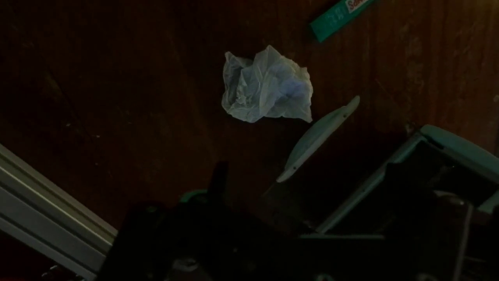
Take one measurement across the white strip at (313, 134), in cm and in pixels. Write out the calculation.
True size ~ 3.4 cm
Edges: (308, 129), (322, 143)
Size in pixels = sqrt((322 - 308)**2 + (143 - 129)**2) = 20 px
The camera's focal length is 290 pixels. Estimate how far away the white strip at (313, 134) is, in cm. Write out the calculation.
Distance = focal length * true size / size in pixels = 290 * 3.4 / 20 = 49.3 cm
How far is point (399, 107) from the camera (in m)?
0.54
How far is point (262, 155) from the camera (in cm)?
51.7
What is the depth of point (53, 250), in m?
0.45
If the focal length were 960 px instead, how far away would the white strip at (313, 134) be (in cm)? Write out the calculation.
Distance = focal length * true size / size in pixels = 960 * 3.4 / 20 = 163.2 cm
